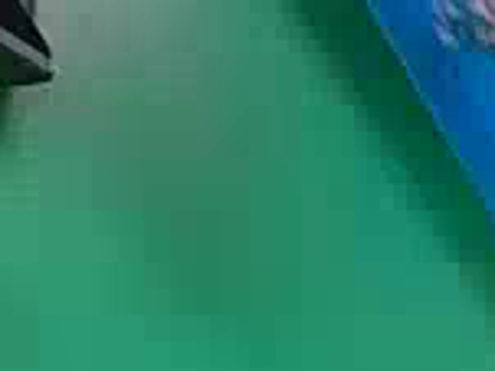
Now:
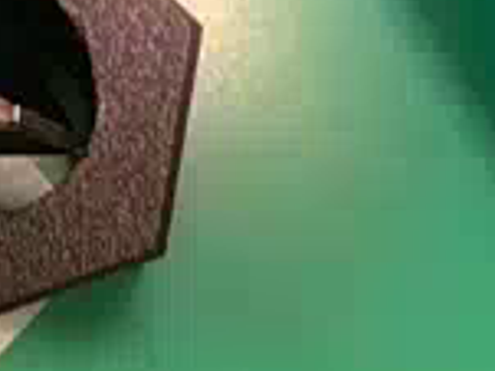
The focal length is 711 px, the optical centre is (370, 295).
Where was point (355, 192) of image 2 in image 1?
[178, 36]
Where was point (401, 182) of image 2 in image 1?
[214, 28]
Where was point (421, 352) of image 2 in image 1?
[241, 163]
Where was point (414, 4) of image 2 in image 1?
out of view
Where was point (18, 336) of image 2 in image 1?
out of view
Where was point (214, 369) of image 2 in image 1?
[79, 179]
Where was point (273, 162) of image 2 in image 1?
[108, 12]
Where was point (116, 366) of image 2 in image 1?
[0, 178]
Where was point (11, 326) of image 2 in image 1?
out of view
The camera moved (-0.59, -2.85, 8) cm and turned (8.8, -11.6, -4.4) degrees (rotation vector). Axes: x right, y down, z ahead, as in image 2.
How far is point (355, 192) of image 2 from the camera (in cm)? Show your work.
Same point in image 1: (178, 36)
Lens distortion: small
Corrected for the turn = (178, 36) rotated by (-8.8, 11.6, 4.4) degrees = (346, 152)
Shift in y = 152 - 192 = -40 px
Pixels from centre = 152 - 295 = -143 px
Depth = (focal length * move down - pixels from centre * move ahead) / shift = (711 * (-2.85) - (-143) * 8) / (-40) = (-2026.35 - (-1144)) / (-40) = -882.35 / (-40) = 22.1 cm
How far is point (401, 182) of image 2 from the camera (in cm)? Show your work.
Same point in image 1: (214, 28)
Lens distortion: small
Corrected for the turn = (214, 28) rotated by (-8.8, 11.6, 4.4) degrees = (379, 146)
Shift in y = 146 - 182 = -36 px
Pixels from centre = 146 - 295 = -149 px
Depth = (focal length * move down - pixels from centre * move ahead) / shift = (711 * (-2.85) - (-149) * 8) / (-36) = (-2026.35 - (-1192)) / (-36) = -834.35 / (-36) = 23.2 cm
